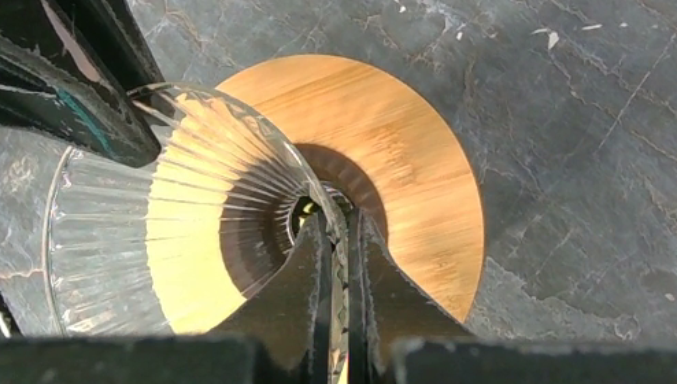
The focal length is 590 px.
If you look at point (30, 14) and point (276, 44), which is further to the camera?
point (276, 44)

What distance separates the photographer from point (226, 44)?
0.31 meters

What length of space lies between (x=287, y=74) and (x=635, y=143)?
0.16 m

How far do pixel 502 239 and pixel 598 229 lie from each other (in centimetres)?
4.1

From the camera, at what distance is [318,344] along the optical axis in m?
0.08

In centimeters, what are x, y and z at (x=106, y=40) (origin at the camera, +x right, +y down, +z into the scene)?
(-4.9, -3.2, 12.5)

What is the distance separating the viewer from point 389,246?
7.44 inches

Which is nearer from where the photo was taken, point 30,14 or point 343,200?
point 30,14

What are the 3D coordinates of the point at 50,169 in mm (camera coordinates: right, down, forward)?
(-169, -14, 349)

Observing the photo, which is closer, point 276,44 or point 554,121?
point 554,121

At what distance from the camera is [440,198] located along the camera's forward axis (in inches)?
7.28

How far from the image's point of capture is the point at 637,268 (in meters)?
0.25

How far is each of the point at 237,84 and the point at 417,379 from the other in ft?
0.60

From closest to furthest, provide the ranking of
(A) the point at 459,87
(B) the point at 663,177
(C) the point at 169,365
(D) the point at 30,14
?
(C) the point at 169,365 < (D) the point at 30,14 < (B) the point at 663,177 < (A) the point at 459,87

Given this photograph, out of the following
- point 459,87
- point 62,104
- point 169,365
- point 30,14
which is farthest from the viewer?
point 459,87

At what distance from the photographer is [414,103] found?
187 millimetres

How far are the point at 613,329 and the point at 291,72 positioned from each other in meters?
0.18

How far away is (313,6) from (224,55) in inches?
2.17

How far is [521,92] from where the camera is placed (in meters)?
0.27

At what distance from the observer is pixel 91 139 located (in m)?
0.15

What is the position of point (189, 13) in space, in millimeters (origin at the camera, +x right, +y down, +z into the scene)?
(-81, -98, 321)

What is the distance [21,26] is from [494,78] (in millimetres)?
215

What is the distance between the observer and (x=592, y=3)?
259mm
